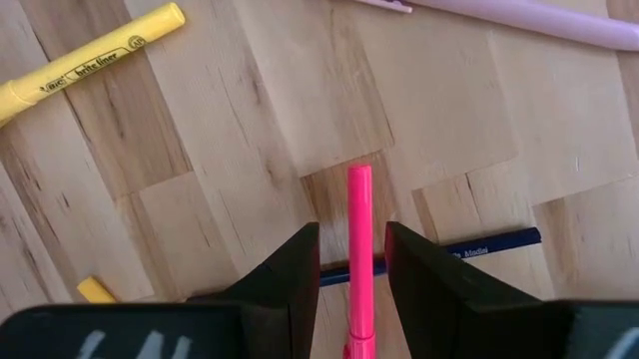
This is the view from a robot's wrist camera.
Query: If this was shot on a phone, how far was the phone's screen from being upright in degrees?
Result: 80 deg.
